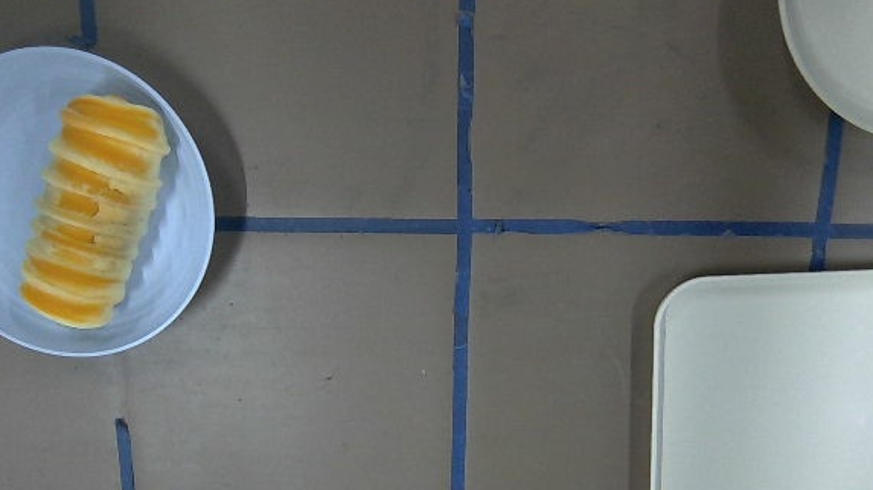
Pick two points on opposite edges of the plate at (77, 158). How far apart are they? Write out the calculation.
Actual span ~ 20.1 cm
Edges: (77, 50), (77, 355)
Apparent span = 355 - 50 = 305 px
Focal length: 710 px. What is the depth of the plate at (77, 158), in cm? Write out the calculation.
Depth = focal length * actual span / apparent span = 710 * 20.1 / 305 = 46.8 cm
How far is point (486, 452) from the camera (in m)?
0.52
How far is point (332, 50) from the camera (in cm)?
45.4
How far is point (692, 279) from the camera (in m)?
0.48
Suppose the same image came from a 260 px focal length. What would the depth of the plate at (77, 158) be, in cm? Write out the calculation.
Depth = focal length * actual span / apparent span = 260 * 20.1 / 305 = 17.1 cm
